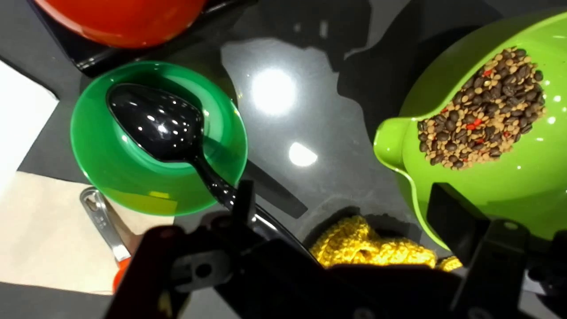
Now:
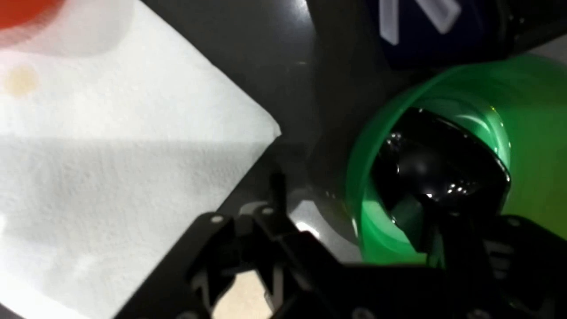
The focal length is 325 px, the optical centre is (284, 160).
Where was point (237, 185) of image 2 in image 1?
[43, 133]
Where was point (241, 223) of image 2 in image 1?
on the gripper
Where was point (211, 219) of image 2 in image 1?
on the gripper
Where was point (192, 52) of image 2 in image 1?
out of view
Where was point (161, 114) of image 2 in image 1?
out of view
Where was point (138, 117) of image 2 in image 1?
out of view
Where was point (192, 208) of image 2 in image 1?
[15, 147]
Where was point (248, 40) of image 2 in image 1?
[20, 39]
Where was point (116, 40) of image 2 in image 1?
out of view
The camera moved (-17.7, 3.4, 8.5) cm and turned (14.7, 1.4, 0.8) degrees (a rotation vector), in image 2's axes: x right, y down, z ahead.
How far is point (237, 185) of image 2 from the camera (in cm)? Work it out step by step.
In image 1: (43, 133)
Lens distortion: small
Corrected for the turn = (43, 133) rotated by (-14.7, -1.4, -0.8) degrees = (27, 221)
Disparity in x = 27 - 237 = -210 px
Pixels from centre = 27 - 284 = -257 px
Depth = (focal length * move right - pixels from centre * move ahead) / disparity = (325 * (-17.7) - (-257) * 8.5) / (-210) = (-5752.5 - (-2184.5)) / (-210) = -3568 / (-210) = 17.0 cm
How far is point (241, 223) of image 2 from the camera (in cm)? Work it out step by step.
In image 1: it moves with the camera, so can't triangulate
Depth: about 12.5 cm
